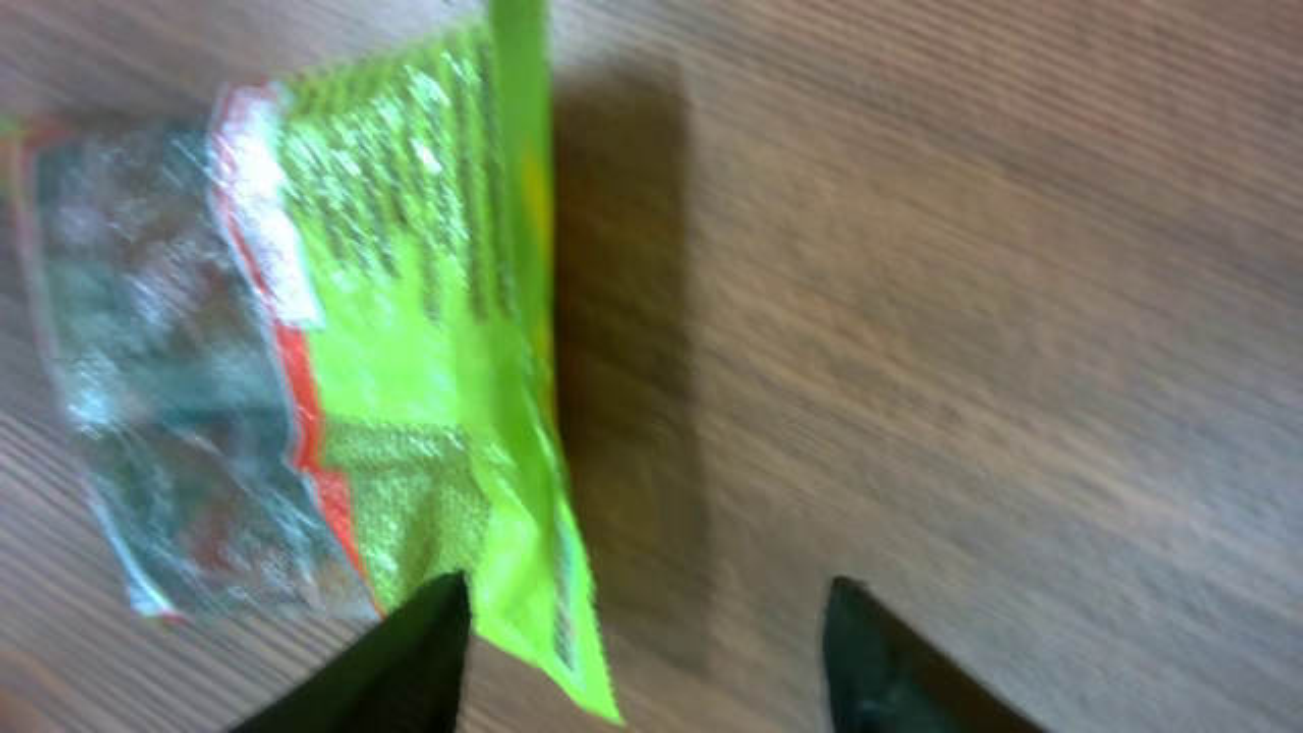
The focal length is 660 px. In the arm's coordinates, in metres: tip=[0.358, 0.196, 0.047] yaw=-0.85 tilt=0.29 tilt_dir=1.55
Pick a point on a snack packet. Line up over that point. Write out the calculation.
Snack packet: at (363, 253)
Going straight down, the gripper lands at: (702, 462)
Gap right in the image ~ -0.061 m
Gap up in the image ~ 0.047 m
Image right, in the arm's axes = (cos(yaw), sin(yaw)) = (cos(-0.85), sin(-0.85)) = (0.660, -0.751)
Image up, in the arm's axes = (-sin(yaw), cos(yaw)) = (0.751, 0.660)
Move = gap right * image right + gap up * image up = -0.061 * (0.660, -0.751) + 0.047 * (0.751, 0.660) = (-0.005, 0.077) m
Goal = tip + move = (0.358, 0.196) + (-0.005, 0.077) = (0.353, 0.273) m
Distance to move = sqrt((-0.005)**2 + 0.077**2) = 0.077 m
Already lined up (within 0.02 m)? 0.077 >= 0.02, so no
